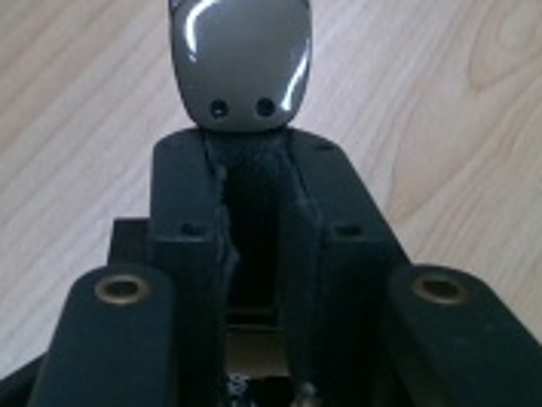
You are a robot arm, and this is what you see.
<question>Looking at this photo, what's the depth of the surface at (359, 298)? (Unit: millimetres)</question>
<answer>83 millimetres.</answer>
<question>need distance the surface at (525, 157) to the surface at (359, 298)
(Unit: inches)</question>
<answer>6.2 inches.</answer>
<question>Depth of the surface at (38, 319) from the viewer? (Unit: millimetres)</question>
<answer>192 millimetres.</answer>
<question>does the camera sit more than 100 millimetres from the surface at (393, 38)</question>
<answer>Yes.</answer>
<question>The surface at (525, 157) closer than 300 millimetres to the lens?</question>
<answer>Yes.</answer>
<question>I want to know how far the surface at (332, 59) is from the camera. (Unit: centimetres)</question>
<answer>22.6 centimetres.</answer>
